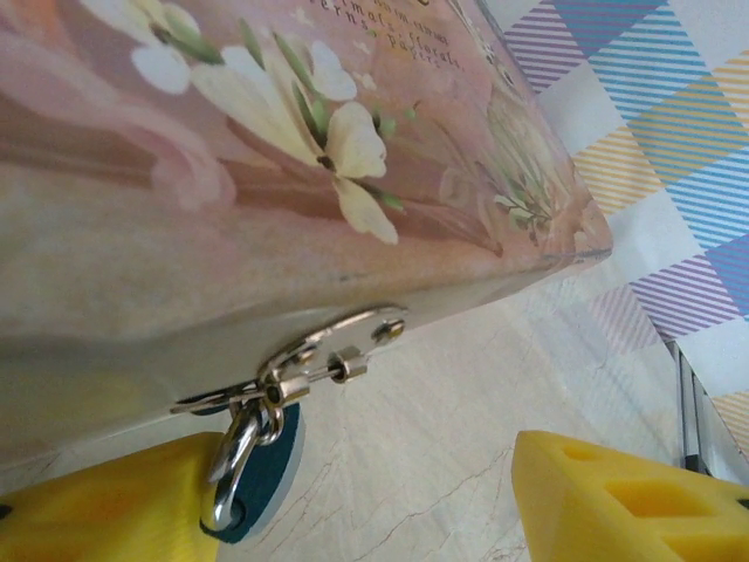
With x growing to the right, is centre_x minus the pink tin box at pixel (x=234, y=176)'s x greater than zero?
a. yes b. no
a.
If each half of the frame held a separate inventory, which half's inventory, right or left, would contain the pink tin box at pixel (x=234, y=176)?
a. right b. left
b.
